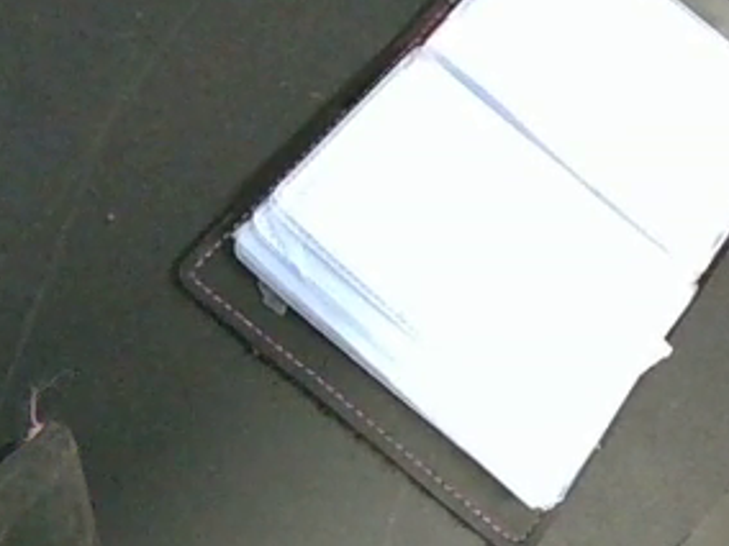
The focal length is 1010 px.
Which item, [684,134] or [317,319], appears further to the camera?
[684,134]

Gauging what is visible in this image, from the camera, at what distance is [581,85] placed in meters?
0.259

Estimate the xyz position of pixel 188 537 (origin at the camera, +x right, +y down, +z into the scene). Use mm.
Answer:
(-36, 55, 231)

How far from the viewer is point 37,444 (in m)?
0.097

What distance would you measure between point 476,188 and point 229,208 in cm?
5.8

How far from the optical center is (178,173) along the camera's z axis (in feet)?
0.808

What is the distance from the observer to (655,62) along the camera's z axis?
26.4 centimetres

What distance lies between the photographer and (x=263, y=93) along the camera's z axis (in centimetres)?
25.4

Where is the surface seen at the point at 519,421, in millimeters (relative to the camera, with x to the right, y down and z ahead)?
(36, 34, 236)

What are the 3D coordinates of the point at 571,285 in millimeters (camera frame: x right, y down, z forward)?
(51, 3, 246)

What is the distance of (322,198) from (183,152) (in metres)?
0.036

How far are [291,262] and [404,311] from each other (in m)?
0.028

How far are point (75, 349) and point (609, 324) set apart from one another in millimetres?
121

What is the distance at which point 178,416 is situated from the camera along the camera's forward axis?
23.6 centimetres

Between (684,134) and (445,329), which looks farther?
(684,134)

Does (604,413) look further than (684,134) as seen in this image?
No

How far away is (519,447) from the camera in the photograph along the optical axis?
9.26 inches

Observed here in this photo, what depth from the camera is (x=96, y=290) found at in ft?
0.780

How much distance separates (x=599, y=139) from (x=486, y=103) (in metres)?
0.031

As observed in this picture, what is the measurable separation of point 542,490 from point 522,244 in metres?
0.058

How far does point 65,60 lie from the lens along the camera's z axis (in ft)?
0.811
